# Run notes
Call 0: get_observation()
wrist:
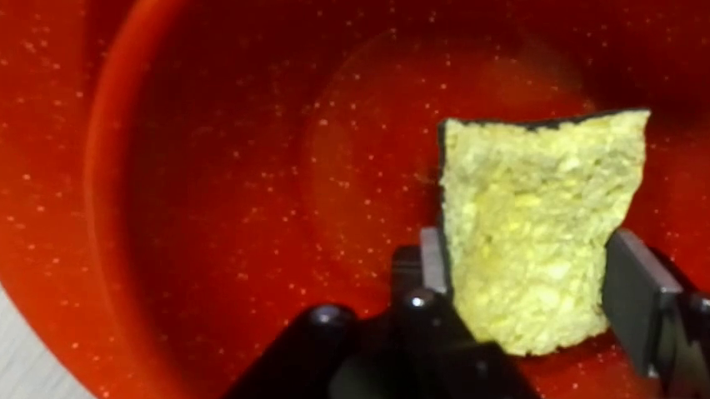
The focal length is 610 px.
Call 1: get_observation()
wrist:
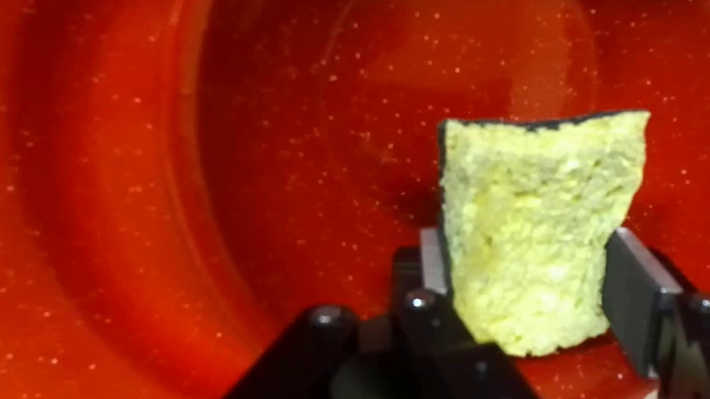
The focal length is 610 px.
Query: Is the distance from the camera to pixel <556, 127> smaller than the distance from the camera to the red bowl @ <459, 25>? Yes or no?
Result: yes
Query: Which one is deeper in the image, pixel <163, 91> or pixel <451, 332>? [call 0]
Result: pixel <163, 91>
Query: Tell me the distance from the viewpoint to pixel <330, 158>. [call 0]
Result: 179mm
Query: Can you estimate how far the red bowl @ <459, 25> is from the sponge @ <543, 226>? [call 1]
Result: 67mm
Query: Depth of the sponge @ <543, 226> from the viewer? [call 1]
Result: 152mm
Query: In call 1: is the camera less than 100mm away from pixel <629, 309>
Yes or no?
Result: no
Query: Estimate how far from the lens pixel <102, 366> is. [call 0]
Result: 186mm
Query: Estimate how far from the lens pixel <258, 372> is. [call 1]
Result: 106mm
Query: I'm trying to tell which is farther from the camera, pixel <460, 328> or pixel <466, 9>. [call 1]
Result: pixel <466, 9>
